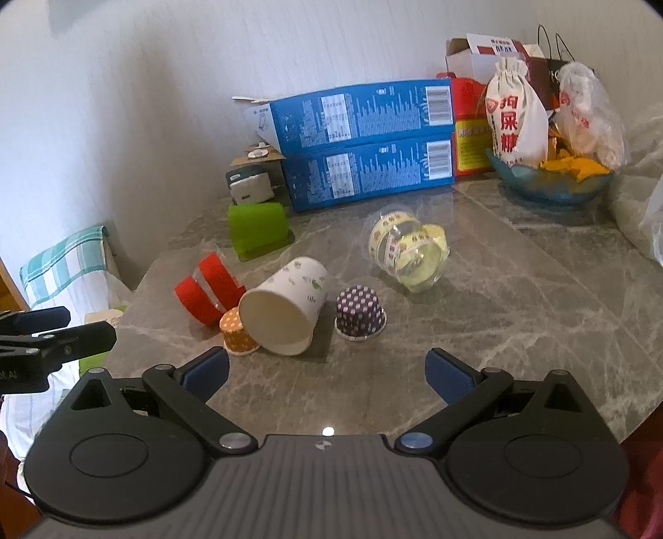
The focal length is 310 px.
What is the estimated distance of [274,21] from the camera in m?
0.540

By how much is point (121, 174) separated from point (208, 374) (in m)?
0.831

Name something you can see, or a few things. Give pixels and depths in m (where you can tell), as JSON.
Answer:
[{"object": "blue bowl", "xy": [551, 183], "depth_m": 0.351}, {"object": "clear patterned cup", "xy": [408, 249]}, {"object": "white paper cup", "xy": [286, 307], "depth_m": 0.251}, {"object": "orange dotted cup", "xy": [237, 332], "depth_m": 0.283}, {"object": "red-banded clear cup", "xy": [207, 288]}, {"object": "grey marble table", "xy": [518, 315], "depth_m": 0.255}]

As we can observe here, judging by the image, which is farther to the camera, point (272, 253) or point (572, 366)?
point (272, 253)

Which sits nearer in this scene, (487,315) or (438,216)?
(487,315)

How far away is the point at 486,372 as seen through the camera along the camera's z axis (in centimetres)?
8.9

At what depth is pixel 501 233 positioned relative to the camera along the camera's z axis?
37.5cm

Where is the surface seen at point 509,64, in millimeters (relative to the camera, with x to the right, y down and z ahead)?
(303, -354, 353)

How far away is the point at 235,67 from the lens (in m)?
0.592

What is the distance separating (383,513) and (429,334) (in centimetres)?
24.4

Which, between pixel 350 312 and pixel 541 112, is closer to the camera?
pixel 350 312

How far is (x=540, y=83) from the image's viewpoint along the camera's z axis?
1.810ft

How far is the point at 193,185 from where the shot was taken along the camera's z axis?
0.734m

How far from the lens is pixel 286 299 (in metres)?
0.246

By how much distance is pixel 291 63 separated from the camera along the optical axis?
0.610m

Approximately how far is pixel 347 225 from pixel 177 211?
0.536m

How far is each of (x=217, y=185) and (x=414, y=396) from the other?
718 mm

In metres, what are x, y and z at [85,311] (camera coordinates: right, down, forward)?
(-0.705, 0.099, 0.691)
